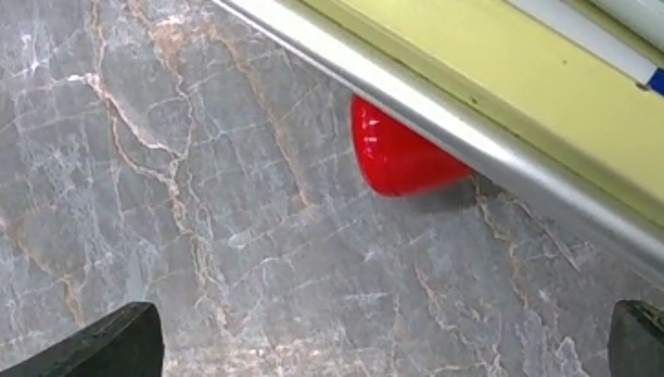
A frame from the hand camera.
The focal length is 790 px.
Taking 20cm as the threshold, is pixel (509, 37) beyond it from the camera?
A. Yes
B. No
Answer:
B
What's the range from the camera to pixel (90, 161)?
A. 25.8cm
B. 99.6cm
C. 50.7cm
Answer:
A
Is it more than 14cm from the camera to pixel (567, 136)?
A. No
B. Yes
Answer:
A
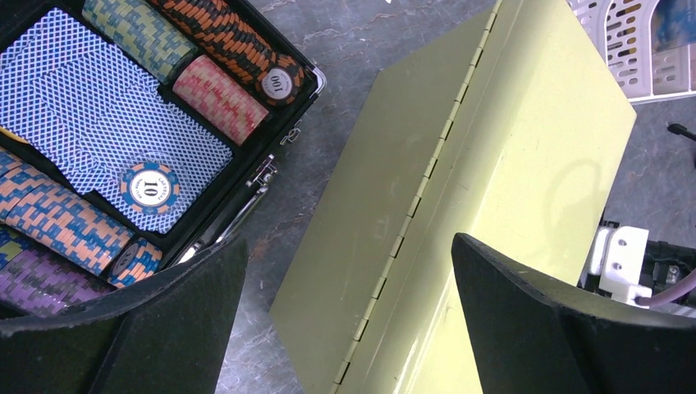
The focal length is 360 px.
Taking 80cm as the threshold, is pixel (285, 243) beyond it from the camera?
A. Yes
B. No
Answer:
B
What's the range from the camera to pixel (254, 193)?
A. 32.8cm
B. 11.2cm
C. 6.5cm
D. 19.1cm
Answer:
A
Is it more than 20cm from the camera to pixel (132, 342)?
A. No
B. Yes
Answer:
A
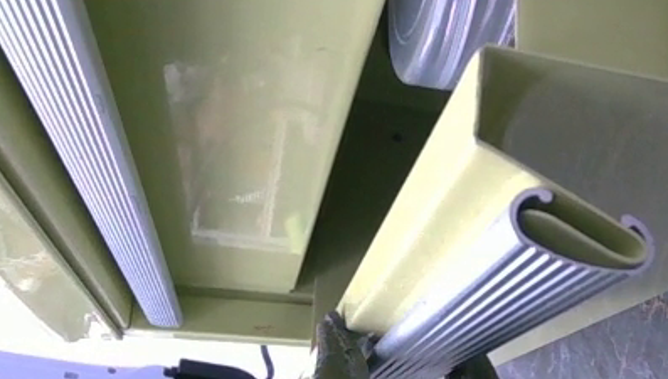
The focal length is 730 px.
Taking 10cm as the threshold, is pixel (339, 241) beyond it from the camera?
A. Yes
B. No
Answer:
A
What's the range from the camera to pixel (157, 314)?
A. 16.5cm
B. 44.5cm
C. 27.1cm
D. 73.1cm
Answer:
C
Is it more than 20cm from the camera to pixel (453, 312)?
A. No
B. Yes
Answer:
A
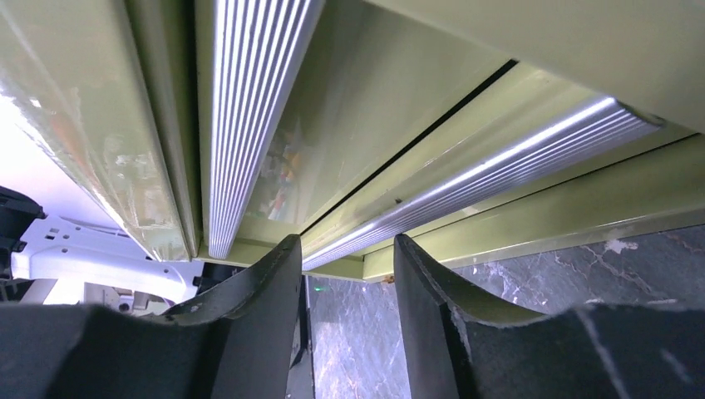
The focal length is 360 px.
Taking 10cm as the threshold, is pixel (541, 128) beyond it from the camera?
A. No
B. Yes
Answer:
A
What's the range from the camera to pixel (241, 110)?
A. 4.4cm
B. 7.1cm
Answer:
B
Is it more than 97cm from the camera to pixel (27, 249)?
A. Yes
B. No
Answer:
B
